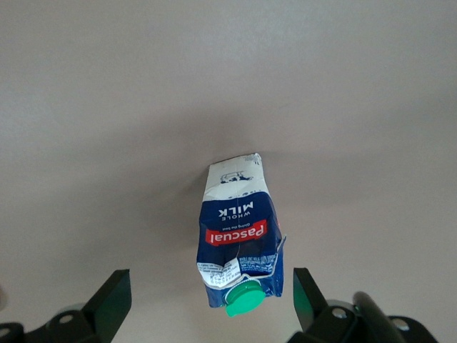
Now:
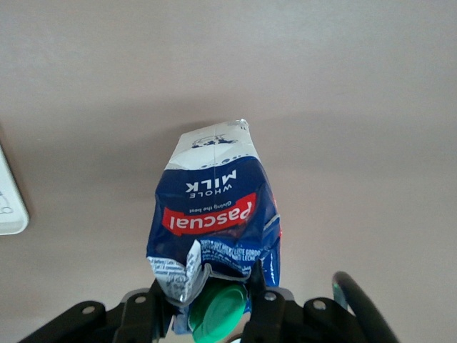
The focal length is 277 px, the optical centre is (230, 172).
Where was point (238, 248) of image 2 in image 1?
moved
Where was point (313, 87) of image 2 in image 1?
[251, 107]
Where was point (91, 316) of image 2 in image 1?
on the gripper
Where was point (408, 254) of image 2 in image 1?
[407, 256]
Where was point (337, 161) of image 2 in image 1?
[299, 176]
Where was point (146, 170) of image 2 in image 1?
[103, 227]
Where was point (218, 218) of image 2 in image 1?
moved
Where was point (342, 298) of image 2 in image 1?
on the gripper
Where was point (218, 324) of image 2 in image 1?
moved
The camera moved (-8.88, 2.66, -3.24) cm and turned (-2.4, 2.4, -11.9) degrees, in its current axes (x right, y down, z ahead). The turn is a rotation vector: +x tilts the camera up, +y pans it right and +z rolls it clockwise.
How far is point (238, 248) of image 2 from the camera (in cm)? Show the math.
In image 1: it moved, so can't triangulate
Estimated depth ≈ 12.7 cm
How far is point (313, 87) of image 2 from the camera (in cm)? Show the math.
In image 1: (251, 107)
Lens distortion: small
With the camera's turn undone = (251, 107) rotated by (2.4, -2.4, 11.9) degrees = (254, 100)
Shift in x = 254 − 313 = -59 px
Pixels from centre = 254 − 230 = 24 px
Depth = (focal length × move right − pixels from centre × move ahead) / shift = (277 × (-8.88) − 24 × (-3.24)) / (-59) = (-2459.76 − (-77.76)) / (-59) = -2382 / (-59) = 40.4 cm
